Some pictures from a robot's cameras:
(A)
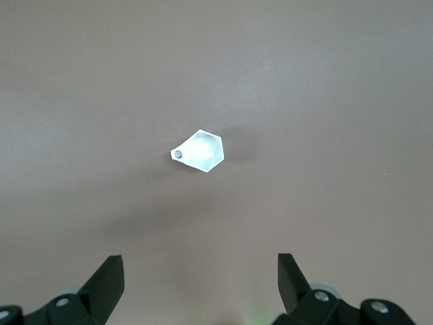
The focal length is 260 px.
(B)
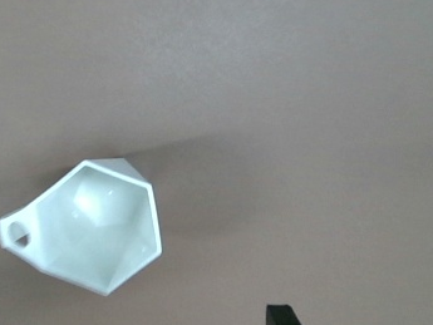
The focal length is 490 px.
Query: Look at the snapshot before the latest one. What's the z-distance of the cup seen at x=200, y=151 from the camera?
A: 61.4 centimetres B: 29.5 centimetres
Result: A
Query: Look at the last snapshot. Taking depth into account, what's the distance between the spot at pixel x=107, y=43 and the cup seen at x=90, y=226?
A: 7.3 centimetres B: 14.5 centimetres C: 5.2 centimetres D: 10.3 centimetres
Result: B
